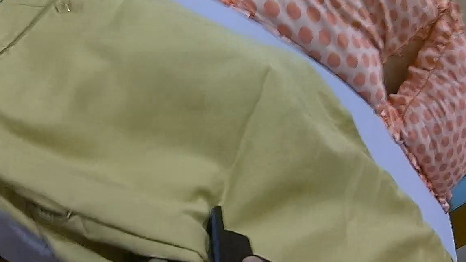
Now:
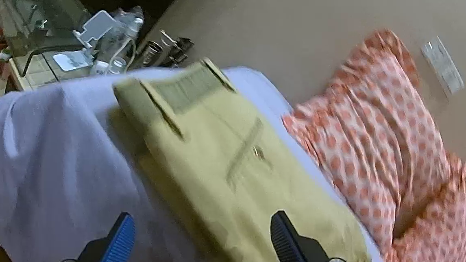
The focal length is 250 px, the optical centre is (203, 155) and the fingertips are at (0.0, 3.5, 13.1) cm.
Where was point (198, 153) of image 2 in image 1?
out of view
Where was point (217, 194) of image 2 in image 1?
out of view
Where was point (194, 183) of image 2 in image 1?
out of view
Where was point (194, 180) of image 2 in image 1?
out of view
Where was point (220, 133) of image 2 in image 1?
[14, 17]
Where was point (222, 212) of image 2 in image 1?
out of view
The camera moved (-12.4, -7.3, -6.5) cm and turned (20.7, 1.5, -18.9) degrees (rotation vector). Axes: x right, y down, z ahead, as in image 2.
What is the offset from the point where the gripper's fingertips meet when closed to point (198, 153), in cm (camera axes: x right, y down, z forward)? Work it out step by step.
Match in image 1: out of view, so can't triangulate
Depth by eye ~ 16.2 cm
Right of the camera = (x - centre x) * depth / focal length = (198 - 203) * 16.2 / 250 = -0.3 cm
Down from the camera = (y - centre y) * depth / focal length = (153 - 155) * 16.2 / 250 = -0.1 cm
Offset = (right, down, depth) - fingertips = (-0.3, -0.1, 16.2) - (0.0, 3.5, 13.1) = (-0.3, -3.6, 3.1) cm
Between the fingers? no
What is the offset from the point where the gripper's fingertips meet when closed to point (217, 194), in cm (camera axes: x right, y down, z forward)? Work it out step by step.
Match in image 1: out of view, so can't triangulate
Depth by eye ~ 14.3 cm
Right of the camera = (x - centre x) * depth / focal length = (217 - 203) * 14.3 / 250 = 0.8 cm
Down from the camera = (y - centre y) * depth / focal length = (194 - 155) * 14.3 / 250 = 2.2 cm
Offset = (right, down, depth) - fingertips = (0.8, 2.2, 14.3) - (0.0, 3.5, 13.1) = (0.8, -1.3, 1.2) cm
Between the fingers? no
